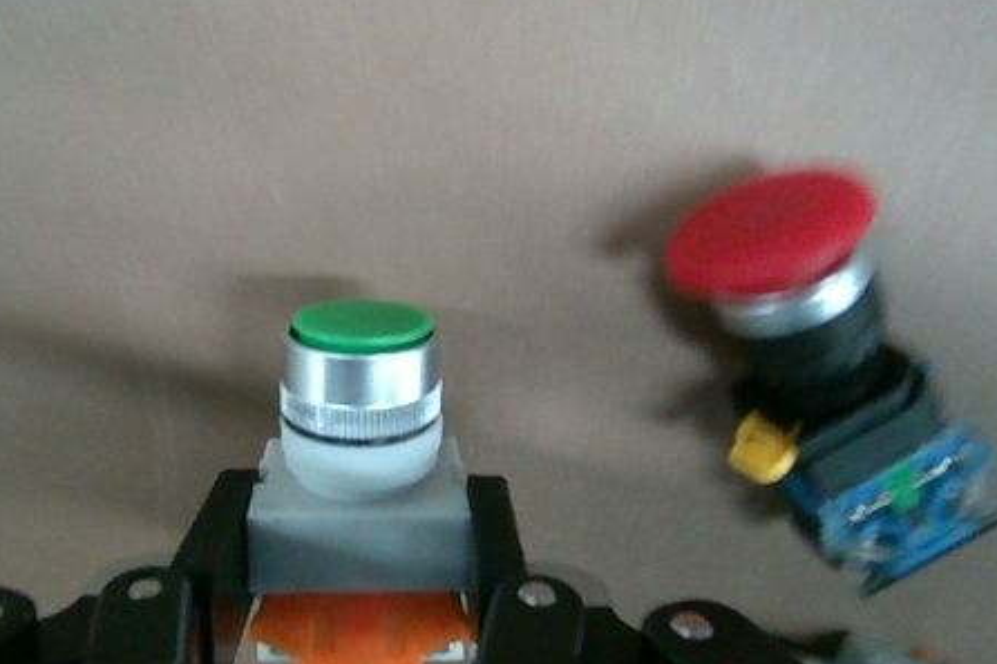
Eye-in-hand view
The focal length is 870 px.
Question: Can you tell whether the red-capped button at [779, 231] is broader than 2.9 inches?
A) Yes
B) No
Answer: B

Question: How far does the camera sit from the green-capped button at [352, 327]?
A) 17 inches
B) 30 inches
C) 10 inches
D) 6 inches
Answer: D

